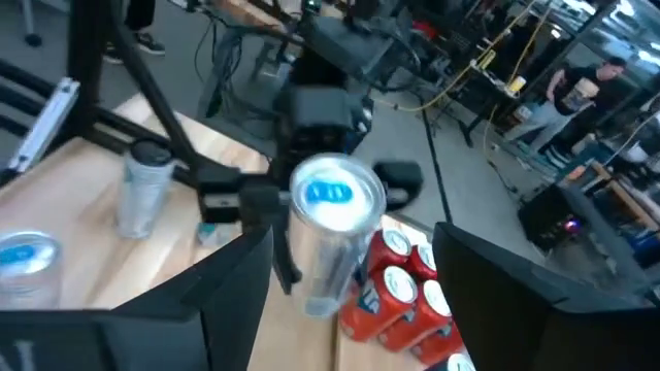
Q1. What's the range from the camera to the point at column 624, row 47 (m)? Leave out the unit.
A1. 3.638

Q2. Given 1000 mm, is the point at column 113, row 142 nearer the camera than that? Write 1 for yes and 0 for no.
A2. 1

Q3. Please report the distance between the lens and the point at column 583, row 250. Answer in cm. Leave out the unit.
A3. 304.8

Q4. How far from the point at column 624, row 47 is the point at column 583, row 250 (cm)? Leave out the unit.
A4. 236.5

